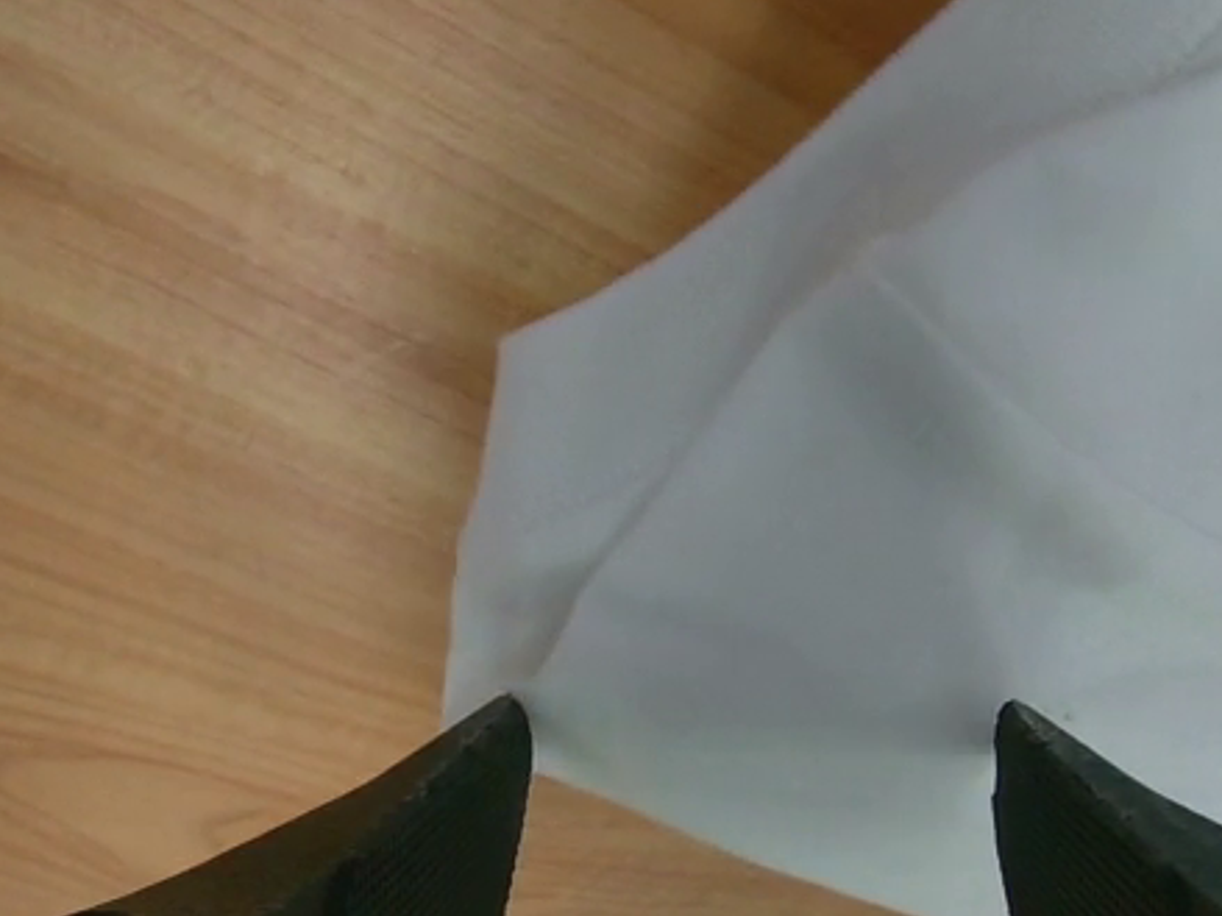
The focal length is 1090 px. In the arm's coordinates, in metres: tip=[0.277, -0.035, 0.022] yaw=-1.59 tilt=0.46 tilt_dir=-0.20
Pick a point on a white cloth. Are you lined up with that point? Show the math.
White cloth: pixel (1156, 380)
Where the gripper would land: (750, 700)
Offset right in the picture ≈ 0.055 m
Offset up in the picture ≈ 0.047 m
Picture right, in the arm's axes = (cos(yaw), sin(yaw)) = (cos(-1.59), sin(-1.59)) = (-0.019, -1.000)
Picture up, in the arm's axes = (-sin(yaw), cos(yaw)) = (1.000, -0.019)
Move = offset right · picture right + offset up · picture up = 0.055 · (-0.019, -1.000) + 0.047 · (1.000, -0.019) = (0.046, -0.056) m
New position = tip + move = (0.277, -0.035) + (0.046, -0.056) = (0.323, -0.091) m
Length of the move = √(0.046² + (-0.056)²) = 0.072 m
Lined up (within 0.02 m)? 0.072 ≥ 0.02, so no
